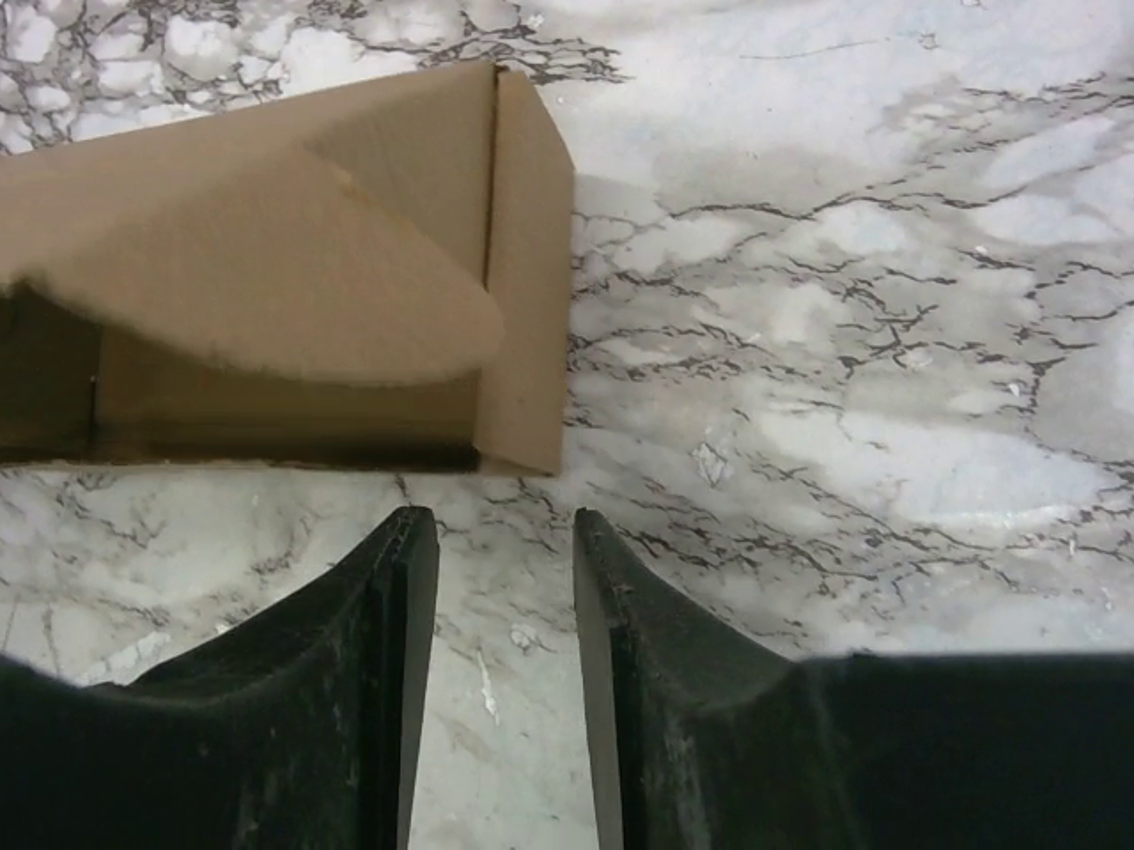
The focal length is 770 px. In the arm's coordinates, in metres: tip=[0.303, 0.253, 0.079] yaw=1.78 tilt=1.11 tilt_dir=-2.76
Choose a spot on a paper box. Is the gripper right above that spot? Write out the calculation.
Paper box: at (250, 284)
Spot straight below the gripper: (590, 545)
Error right in the image: about -0.007 m
Error up in the image: about 0.026 m
Image right, in the arm's axes = (cos(yaw), sin(yaw)) = (cos(1.78), sin(1.78)) = (-0.208, 0.978)
Image up, in the arm's axes = (-sin(yaw), cos(yaw)) = (-0.978, -0.208)
Move = error right * image right + error up * image up = -0.007 * (-0.208, 0.978) + 0.026 * (-0.978, -0.208) = (-0.024, -0.012) m
New position = tip + move = (0.303, 0.253) + (-0.024, -0.012) = (0.279, 0.241) m
Distance to move = sqrt((-0.024)^2 + (-0.012)^2) = 0.027 m
Lined up (within 0.02 m)? 0.027 >= 0.02, so no
